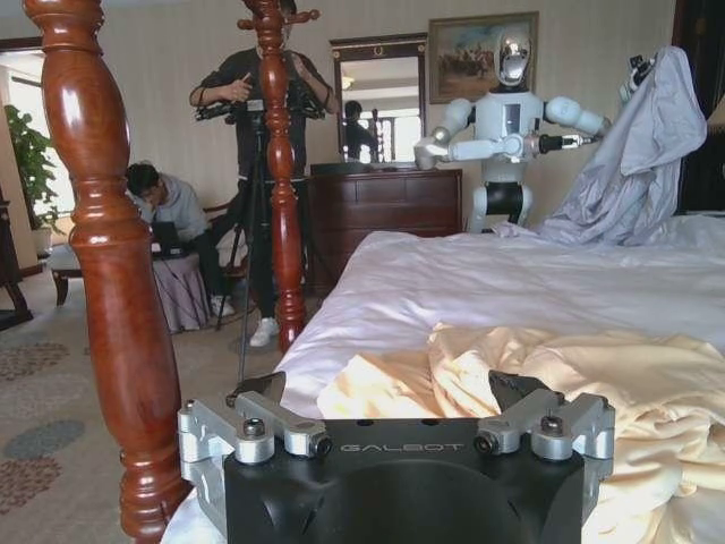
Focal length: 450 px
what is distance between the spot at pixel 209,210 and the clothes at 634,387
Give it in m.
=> 3.81
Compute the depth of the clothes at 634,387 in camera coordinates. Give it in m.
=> 0.41
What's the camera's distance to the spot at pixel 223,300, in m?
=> 2.79
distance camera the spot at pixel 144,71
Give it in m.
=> 3.65
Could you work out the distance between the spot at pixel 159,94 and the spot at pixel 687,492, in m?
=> 4.22
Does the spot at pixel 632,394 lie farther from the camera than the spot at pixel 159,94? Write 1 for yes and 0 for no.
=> 0
